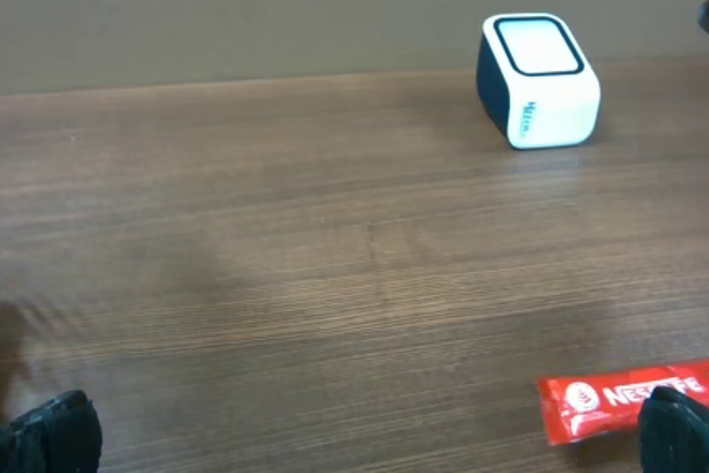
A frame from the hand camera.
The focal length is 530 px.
Tell me the along-axis distance from the gripper's tips to the red packet @ (591, 402).

Close to 12.3 centimetres.

In which lateral direction, left or right, does the red packet @ (591, 402) sit relative to the gripper?

Right!

